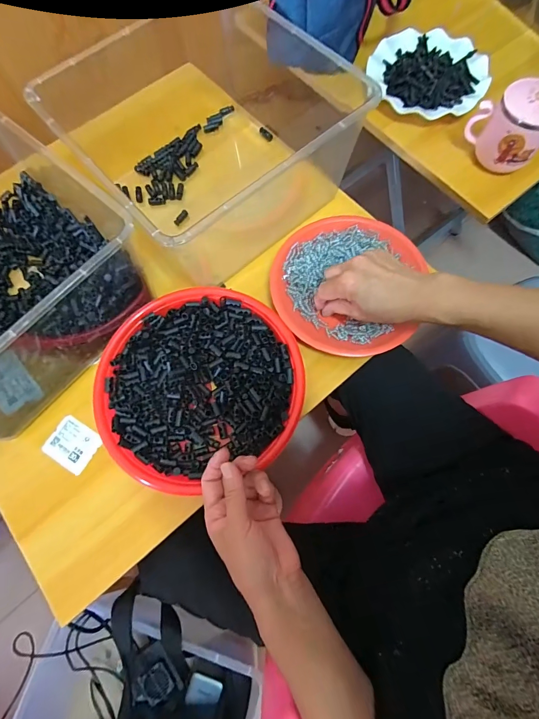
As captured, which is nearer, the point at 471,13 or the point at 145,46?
the point at 471,13

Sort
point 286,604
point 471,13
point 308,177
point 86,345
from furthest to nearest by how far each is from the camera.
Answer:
point 471,13, point 308,177, point 86,345, point 286,604

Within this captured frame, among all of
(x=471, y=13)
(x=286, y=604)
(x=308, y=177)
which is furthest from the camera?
(x=471, y=13)

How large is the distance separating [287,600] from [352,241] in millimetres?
407

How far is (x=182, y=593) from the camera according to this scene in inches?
16.16

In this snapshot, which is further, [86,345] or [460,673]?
[86,345]

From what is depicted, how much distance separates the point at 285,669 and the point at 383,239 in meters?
0.474

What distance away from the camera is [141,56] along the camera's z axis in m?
0.728

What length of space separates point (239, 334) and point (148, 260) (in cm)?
17.9

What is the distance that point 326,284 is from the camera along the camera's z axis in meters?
0.390

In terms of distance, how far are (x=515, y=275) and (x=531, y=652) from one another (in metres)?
1.085

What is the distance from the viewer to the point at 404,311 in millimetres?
356

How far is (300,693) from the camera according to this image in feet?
0.926

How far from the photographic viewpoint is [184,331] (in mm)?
429

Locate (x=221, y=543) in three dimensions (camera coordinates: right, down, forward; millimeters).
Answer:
(-43, 166, 309)

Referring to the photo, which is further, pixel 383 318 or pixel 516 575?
pixel 383 318

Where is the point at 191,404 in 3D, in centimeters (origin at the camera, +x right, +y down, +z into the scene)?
(-9.3, 5.4, 40.7)

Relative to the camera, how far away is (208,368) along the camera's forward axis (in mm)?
420

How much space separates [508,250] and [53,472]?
1212mm

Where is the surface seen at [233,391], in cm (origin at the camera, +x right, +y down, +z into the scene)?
(-4.2, 3.7, 40.4)

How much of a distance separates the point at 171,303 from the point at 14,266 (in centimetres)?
24.2

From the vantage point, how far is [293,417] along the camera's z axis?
385 mm

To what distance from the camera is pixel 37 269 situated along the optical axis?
47.3 cm
